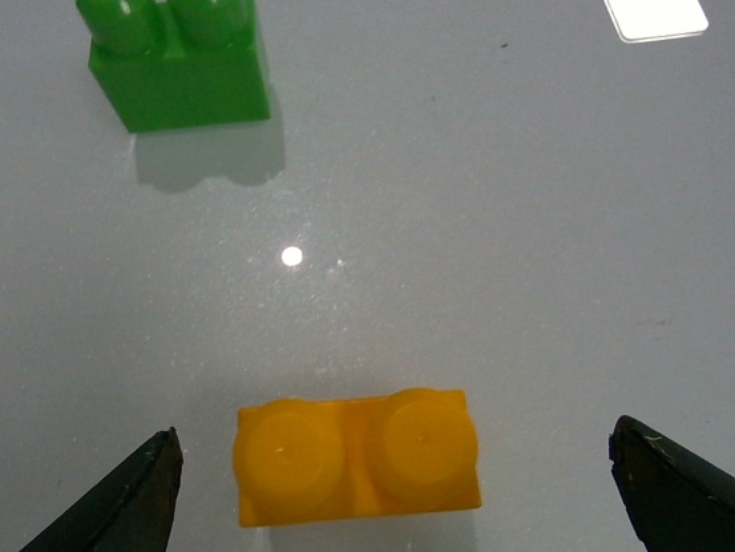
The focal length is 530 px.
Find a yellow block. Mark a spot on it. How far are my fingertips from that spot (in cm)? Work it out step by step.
Where the fingertips would meet: pixel (378, 422), depth ≈ 10.2 cm
Yellow block: pixel (359, 458), depth ≈ 13.7 cm
Forward = object depth - fingertip depth = 13.7 - 10.2 = 3.5 cm
Right of the fingertips ≈ -0.2 cm
Down from the fingertips ≈ 1.7 cm
Total distance = sqrt(forward^2 + right^2 + down^2) = sqrt(3.5^2 + (-0.2)^2 + 1.7^2) = 3.9 cm
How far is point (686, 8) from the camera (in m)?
0.262
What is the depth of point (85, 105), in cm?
25.8
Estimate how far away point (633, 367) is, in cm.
19.7
